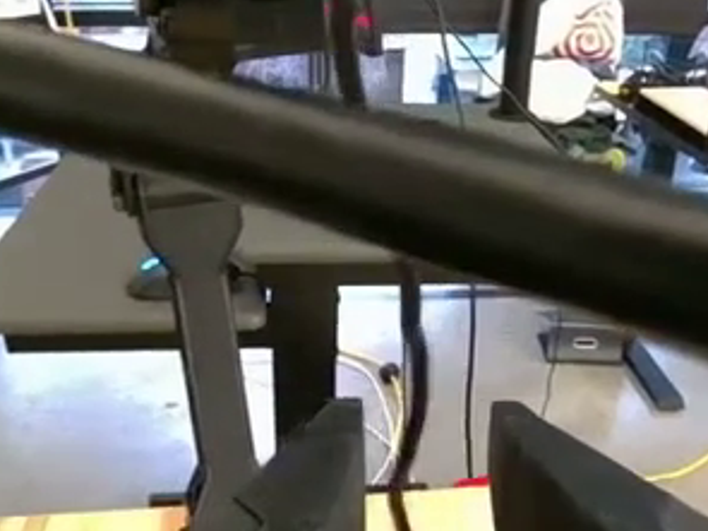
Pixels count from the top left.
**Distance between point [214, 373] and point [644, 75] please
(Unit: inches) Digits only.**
87.4

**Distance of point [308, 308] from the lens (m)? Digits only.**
0.869

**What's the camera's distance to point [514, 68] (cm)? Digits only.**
127.5

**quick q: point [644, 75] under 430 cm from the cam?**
yes

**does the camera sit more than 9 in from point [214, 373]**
yes

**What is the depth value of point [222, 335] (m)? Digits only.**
0.547

